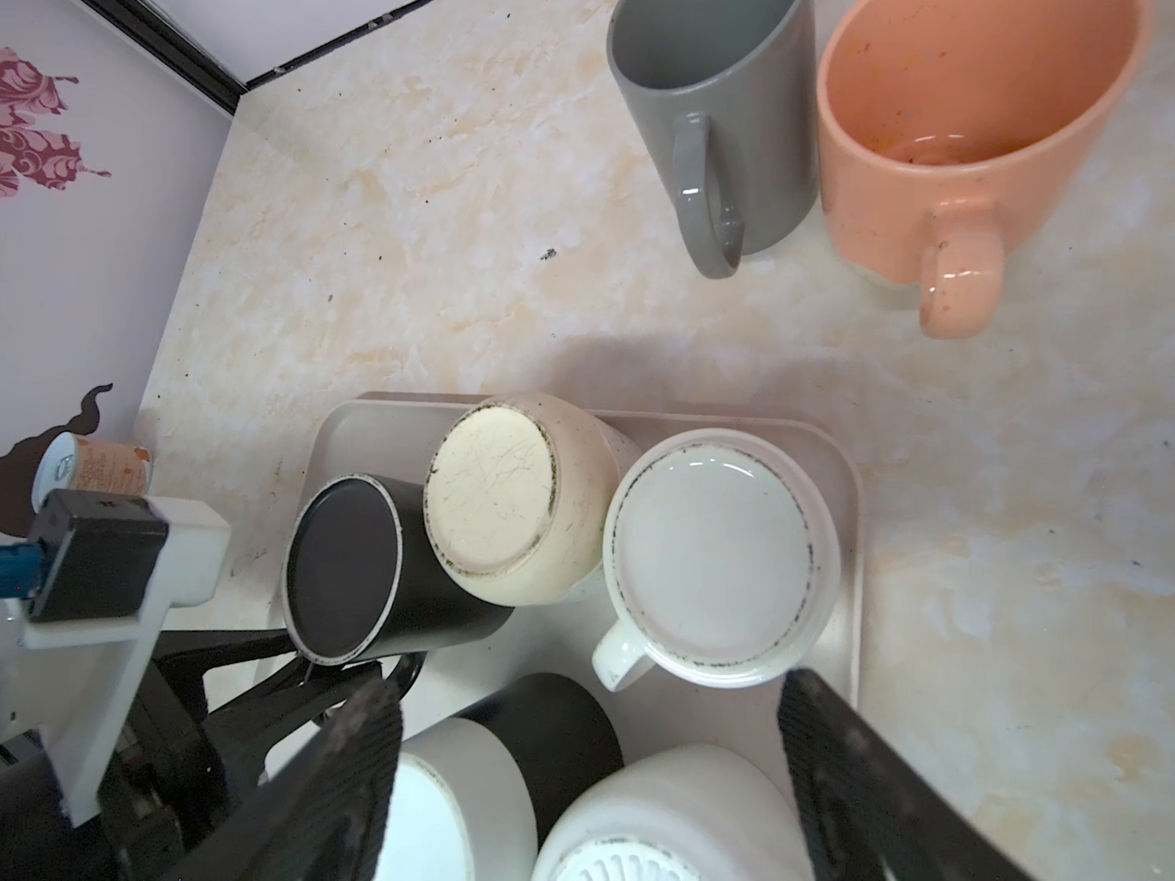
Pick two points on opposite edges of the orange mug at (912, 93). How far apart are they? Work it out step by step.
Actual size ≈ 9.2 cm
Edges: (828, 43), (1065, 184)
Apparent size = √((1065 − 828)² + (184 − 43)²) = 276 px
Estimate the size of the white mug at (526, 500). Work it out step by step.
Actual size ≈ 8.0 cm
Edges: (429, 470), (603, 525)
Apparent size = √((603 − 429)² + (525 − 470)²) = 182 px
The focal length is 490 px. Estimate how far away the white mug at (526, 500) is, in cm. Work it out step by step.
Distance = focal length × actual size ÷ apparent size = 490 × 8.0 ÷ 182 = 21.5 cm
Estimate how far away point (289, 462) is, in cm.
41.9
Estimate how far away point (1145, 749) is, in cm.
17.0
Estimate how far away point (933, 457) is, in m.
0.218
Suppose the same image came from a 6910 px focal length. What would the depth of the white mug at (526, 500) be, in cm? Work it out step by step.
Distance = focal length × actual size ÷ apparent size = 6910 × 8.0 ÷ 182 = 303.7 cm
